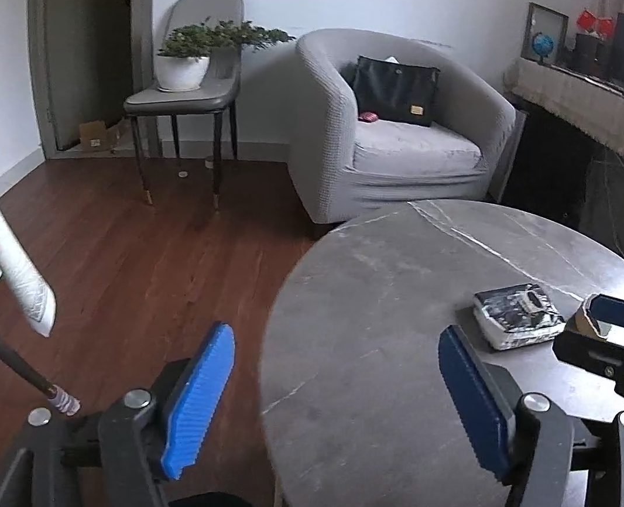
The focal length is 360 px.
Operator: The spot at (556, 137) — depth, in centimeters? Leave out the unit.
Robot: 129.7
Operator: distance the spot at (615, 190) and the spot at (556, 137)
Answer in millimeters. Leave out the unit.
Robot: 376
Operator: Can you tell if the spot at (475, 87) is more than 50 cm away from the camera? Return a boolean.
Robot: true
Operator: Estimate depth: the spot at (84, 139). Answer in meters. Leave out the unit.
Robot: 1.754
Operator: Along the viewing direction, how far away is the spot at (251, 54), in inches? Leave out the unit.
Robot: 55.6
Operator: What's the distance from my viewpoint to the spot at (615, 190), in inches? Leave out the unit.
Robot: 46.2
